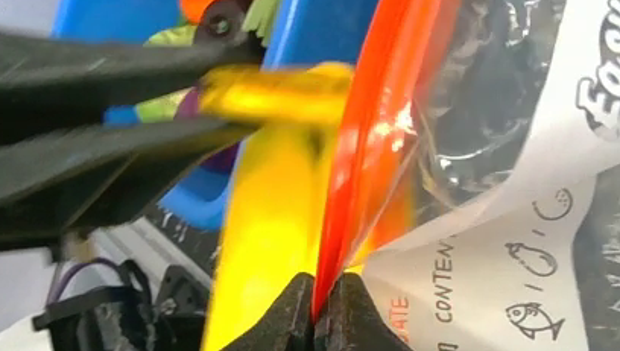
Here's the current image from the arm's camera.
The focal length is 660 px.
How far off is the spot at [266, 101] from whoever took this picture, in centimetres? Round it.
Depth: 17 centimetres.

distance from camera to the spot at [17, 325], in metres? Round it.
0.47 metres, roughly.

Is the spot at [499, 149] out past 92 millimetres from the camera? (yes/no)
Yes.

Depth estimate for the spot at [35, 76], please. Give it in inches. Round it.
About 7 inches.

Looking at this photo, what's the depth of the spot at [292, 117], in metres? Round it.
Depth: 0.17 metres.

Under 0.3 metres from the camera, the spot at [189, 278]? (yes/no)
No.

